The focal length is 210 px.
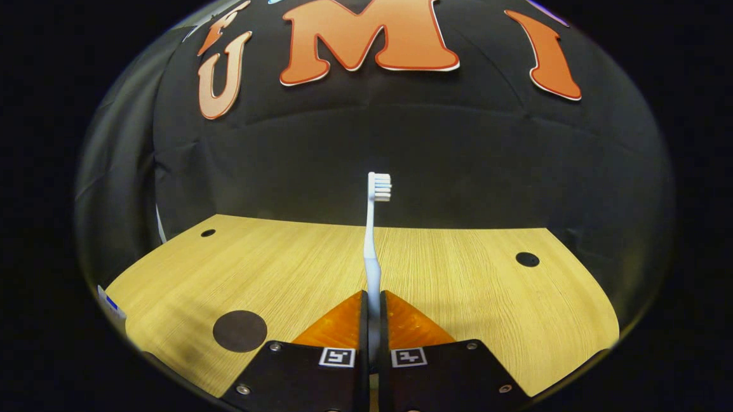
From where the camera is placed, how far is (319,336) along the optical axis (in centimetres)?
8.3

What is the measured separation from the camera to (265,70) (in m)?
0.33

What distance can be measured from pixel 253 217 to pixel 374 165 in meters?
0.42

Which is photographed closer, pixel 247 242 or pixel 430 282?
pixel 430 282

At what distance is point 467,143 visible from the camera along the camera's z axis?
0.33 meters

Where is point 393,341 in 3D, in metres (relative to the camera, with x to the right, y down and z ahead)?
(0.013, 0.075, 0.078)

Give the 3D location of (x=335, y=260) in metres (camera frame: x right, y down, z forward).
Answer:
(-0.054, 0.106, 0.335)

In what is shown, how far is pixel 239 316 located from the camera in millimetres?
201

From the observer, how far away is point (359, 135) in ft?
1.23

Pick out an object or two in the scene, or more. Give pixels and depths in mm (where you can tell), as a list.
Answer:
- toothbrush (369, 243)
- coaster (239, 331): 174 mm
- desk (470, 291): 226 mm

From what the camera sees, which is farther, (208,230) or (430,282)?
(208,230)

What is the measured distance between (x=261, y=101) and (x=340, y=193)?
0.33 metres

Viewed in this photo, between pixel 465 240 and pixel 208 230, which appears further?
pixel 208 230

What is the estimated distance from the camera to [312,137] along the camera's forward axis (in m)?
0.40

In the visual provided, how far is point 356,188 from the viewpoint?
0.43 m

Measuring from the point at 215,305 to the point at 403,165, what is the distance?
1.435 ft

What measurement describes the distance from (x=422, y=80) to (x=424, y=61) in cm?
4.4

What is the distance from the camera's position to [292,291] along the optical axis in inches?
10.26
